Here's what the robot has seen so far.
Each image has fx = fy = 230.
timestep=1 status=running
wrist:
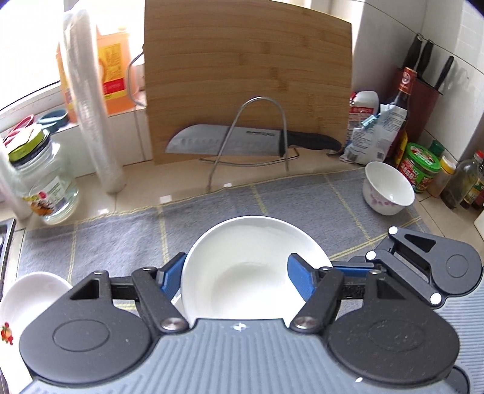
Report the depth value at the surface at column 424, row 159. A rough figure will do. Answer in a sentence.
The camera is 38 centimeters from the surface at column 424, row 159.
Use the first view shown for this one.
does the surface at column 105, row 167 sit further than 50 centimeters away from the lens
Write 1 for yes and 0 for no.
0
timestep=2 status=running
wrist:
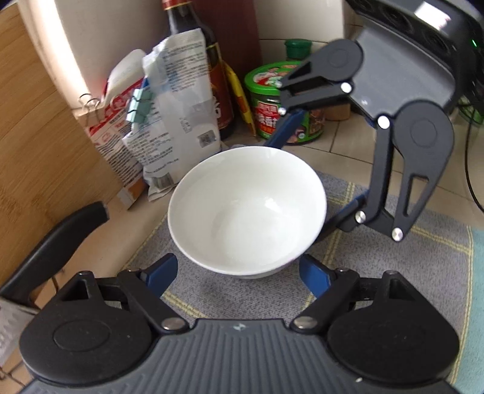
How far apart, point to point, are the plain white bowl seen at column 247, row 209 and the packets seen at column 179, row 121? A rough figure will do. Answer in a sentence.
It comes to 11 centimeters.
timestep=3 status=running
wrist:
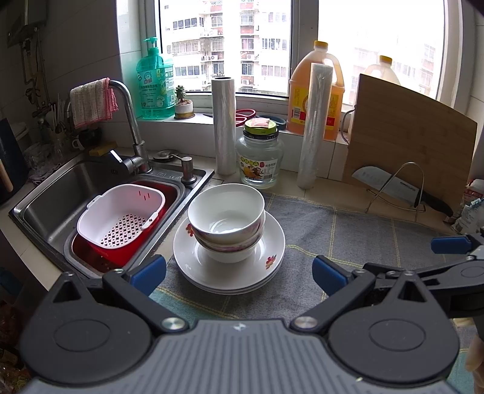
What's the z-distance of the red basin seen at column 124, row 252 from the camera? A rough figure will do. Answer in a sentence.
The depth is 39 centimeters.
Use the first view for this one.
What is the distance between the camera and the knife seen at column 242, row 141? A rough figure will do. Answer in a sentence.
I'd estimate 33 centimeters.
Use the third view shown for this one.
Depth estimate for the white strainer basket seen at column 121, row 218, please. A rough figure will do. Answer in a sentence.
The camera is 56 centimeters from the white strainer basket seen at column 121, row 218.
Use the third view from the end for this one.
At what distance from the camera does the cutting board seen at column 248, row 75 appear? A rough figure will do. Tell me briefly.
Estimated at 29 centimeters.
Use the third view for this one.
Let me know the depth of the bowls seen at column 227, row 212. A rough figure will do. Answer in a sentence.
I'd say 36 centimeters.
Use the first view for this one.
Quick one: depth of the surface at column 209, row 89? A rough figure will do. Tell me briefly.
Roughly 28 centimeters.
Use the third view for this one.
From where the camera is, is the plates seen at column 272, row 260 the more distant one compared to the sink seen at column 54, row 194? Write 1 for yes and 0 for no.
0
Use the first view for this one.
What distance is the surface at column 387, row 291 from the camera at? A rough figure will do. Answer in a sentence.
That's 8 centimeters.
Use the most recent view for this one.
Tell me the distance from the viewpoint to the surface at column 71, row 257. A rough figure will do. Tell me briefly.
About 39 centimeters.
